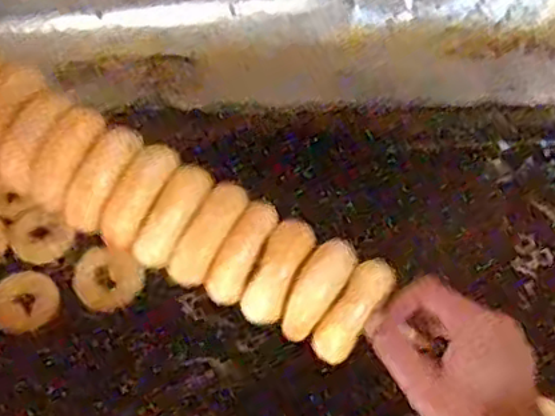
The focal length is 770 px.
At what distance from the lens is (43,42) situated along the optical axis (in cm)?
95.0

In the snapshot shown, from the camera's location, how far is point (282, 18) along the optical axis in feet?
3.05

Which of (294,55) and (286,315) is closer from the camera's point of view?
(286,315)

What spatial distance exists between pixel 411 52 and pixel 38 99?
20.95 inches

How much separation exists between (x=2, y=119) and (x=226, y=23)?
1.503ft

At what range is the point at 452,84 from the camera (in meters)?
0.93

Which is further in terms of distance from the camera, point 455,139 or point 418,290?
point 455,139

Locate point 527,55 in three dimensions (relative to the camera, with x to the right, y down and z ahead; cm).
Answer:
(29.9, -18.4, 89.4)

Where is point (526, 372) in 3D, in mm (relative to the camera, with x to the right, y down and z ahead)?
(167, 111, 494)

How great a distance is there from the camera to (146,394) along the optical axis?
890 millimetres

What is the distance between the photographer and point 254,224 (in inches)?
20.87

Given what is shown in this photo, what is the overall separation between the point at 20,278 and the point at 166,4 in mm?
360

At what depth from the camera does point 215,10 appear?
3.029 ft

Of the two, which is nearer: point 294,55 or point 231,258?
point 231,258

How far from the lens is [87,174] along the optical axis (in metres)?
0.53

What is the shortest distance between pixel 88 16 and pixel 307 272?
54.0 cm

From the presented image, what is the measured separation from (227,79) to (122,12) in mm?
138

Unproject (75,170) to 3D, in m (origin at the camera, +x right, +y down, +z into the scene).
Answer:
(-0.128, -0.024, 0.525)

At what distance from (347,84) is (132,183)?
19.01 inches

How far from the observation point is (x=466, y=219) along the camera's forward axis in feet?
3.04

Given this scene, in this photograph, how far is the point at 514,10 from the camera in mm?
893
